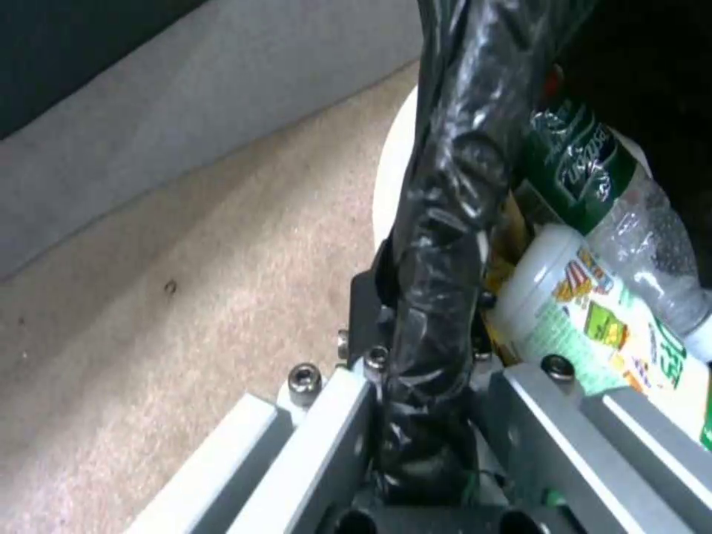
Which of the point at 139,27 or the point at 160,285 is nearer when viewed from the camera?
the point at 139,27

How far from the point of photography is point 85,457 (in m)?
0.39

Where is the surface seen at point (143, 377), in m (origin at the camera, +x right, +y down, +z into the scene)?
(-0.246, 0.094, 0.419)

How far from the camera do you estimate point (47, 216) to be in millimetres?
479

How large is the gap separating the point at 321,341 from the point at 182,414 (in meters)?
0.16

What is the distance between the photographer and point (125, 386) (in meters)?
0.42

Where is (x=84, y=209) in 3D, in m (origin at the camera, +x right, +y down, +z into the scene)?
(-0.376, -0.064, 0.497)

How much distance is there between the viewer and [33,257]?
1.674 feet

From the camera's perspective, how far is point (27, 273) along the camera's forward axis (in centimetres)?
50.9

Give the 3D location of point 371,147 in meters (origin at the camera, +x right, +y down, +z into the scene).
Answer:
(0.024, -0.132, 0.517)

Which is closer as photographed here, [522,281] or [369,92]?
[522,281]

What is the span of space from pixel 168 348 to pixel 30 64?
24.2 cm

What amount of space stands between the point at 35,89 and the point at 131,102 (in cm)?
11.4

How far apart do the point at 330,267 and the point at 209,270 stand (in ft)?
0.53

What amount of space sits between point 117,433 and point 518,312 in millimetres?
427

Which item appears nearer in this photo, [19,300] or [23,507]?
[23,507]

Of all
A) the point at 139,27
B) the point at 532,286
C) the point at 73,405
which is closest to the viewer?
the point at 532,286

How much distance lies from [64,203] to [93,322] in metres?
0.13

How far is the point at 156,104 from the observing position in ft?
1.41

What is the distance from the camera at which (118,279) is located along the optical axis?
484 millimetres

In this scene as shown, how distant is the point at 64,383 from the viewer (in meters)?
0.43

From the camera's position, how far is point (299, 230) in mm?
476

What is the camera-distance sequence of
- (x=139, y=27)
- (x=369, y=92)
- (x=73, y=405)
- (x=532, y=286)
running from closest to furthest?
(x=532, y=286) < (x=139, y=27) < (x=73, y=405) < (x=369, y=92)
